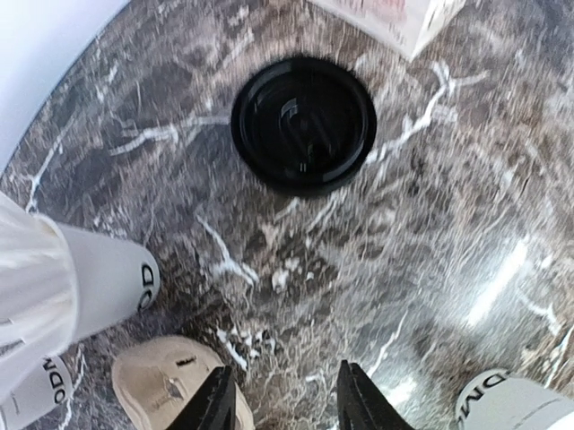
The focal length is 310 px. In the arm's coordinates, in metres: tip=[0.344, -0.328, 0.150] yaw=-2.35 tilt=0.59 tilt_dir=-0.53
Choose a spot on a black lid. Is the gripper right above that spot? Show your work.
Black lid: pixel (303, 116)
Spot straight below the gripper: (314, 314)
Error right in the image ≈ 0.000 m
Error up in the image ≈ 0.132 m
Image right, in the arm's axes = (cos(yaw), sin(yaw)) = (cos(-2.35), sin(-2.35)) = (-0.703, -0.711)
Image up, in the arm's axes = (-sin(yaw), cos(yaw)) = (0.711, -0.703)
Move = error right × image right + error up × image up = 0.000 × (-0.703, -0.711) + 0.132 × (0.711, -0.703) = (0.094, -0.093) m
New position = tip + move = (0.344, -0.328) + (0.094, -0.093) = (0.438, -0.421) m
Distance to move = √(0.094² + (-0.093)²) = 0.132 m
Lined up (within 0.02 m)? 0.132 ≥ 0.02, so no
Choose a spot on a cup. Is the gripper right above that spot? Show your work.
Cup: pixel (500, 400)
Spot straight below the gripper: (314, 314)
Error right in the image ≈ 0.128 m
Error up in the image ≈ -0.059 m
Image right, in the arm's axes = (cos(yaw), sin(yaw)) = (cos(-2.35), sin(-2.35)) = (-0.703, -0.711)
Image up, in the arm's axes = (-sin(yaw), cos(yaw)) = (0.711, -0.703)
Move = error right × image right + error up × image up = 0.128 × (-0.703, -0.711) + (-0.059) × (0.711, -0.703) = (-0.132, -0.050) m
New position = tip + move = (0.344, -0.328) + (-0.132, -0.050) = (0.212, -0.378) m
Distance to move = √((-0.132)² + (-0.050)²) = 0.141 m
Lined up (within 0.02 m)? 0.141 ≥ 0.02, so no
